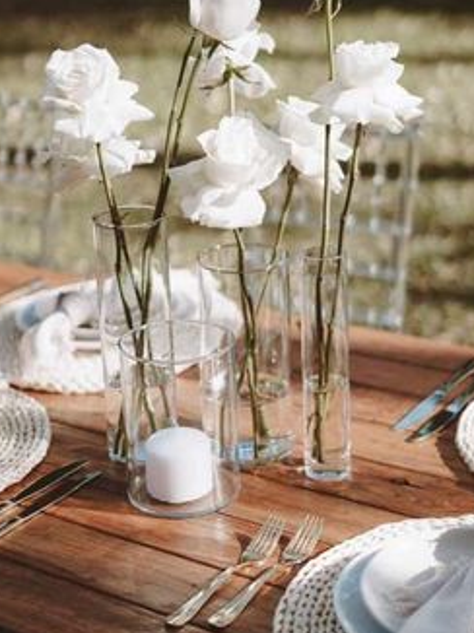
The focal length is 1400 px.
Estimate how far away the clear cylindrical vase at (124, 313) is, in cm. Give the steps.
Endpoints: (112, 218), (124, 465)
Actual span ≈ 32.2 cm
Span in the image = √((124 - 112)² + (465 - 218)²) = 247 px
Distance from the camera = focal length × actual span / span in the image = 1400 × 32.2 / 247 = 182.5 cm
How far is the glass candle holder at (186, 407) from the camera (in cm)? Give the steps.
Endpoints: (175, 320), (182, 518)
Actual span ≈ 24.5 cm
Span in the image = √((182 - 175)² + (518 - 320)²) = 198 px
Distance from the camera = focal length × actual span / span in the image = 1400 × 24.5 / 198 = 173.2 cm
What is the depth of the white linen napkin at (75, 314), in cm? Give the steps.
Endpoints: (17, 373), (239, 310)
Actual span ≈ 35.2 cm
Span in the image = √((239 - 17)² + (373 - 310)²) = 231 px
Distance from the camera = focal length × actual span / span in the image = 1400 × 35.2 / 231 = 213.3 cm
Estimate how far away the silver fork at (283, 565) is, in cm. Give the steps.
Endpoints: (321, 521), (217, 630)
Actual span ≈ 17.1 cm
Span in the image = √((321 - 217)² + (630 - 521)²) = 151 px
Distance from the camera = focal length × actual span / span in the image = 1400 × 17.1 / 151 = 158.5 cm
